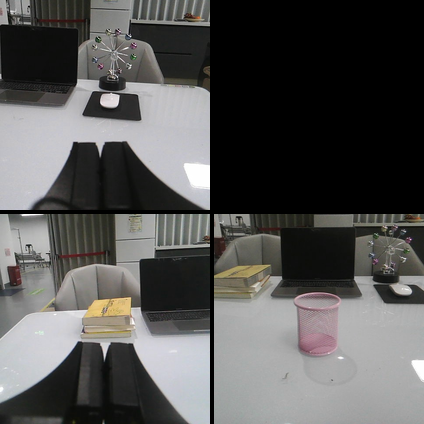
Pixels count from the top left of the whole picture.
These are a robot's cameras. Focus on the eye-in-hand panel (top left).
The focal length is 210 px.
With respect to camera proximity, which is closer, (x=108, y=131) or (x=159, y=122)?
(x=108, y=131)

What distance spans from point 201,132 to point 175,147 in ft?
0.35

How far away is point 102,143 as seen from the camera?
0.48 metres

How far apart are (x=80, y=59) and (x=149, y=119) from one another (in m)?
0.51

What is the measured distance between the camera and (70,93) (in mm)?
721

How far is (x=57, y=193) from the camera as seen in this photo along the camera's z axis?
0.08 m

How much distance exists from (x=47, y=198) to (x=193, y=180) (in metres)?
0.37

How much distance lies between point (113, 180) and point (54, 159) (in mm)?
351

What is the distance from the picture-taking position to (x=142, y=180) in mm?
85

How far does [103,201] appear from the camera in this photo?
80 millimetres

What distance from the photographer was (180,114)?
0.63 meters

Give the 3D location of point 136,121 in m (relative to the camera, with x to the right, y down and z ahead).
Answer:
(0.083, 0.045, 0.580)

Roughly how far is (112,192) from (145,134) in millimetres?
451

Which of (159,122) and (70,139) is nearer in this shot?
(70,139)

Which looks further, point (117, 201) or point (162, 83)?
point (162, 83)

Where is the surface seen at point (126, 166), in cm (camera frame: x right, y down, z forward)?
(1.0, 2.7, 9.7)

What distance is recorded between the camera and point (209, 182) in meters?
0.39

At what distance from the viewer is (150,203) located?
74mm

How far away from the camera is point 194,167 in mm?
420

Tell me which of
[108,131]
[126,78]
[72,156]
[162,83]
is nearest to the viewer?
[72,156]

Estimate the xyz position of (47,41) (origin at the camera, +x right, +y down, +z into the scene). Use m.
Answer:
(-0.214, -0.234, 0.786)

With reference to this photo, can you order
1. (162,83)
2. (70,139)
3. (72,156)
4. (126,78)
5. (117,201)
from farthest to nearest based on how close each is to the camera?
(126,78)
(162,83)
(70,139)
(72,156)
(117,201)

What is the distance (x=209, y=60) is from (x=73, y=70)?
1535 mm
